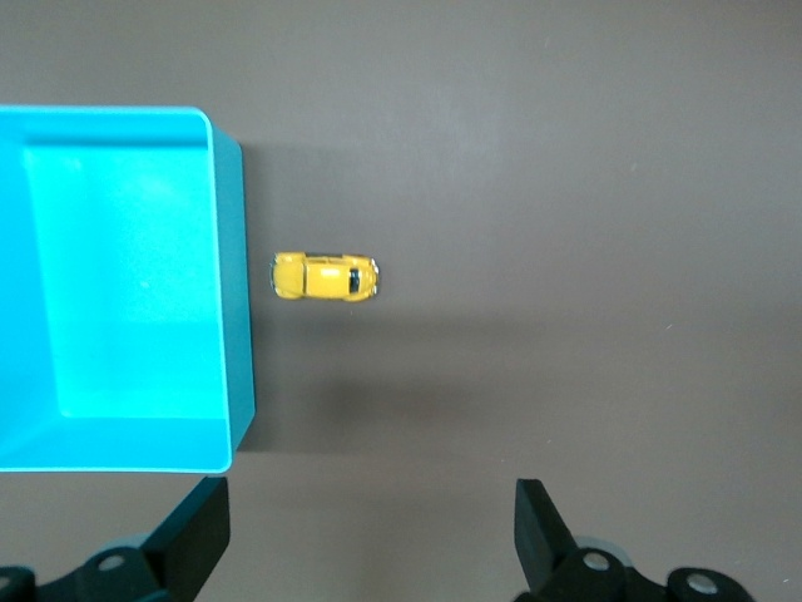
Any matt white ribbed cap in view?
no
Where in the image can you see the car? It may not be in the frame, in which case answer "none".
[326, 276]
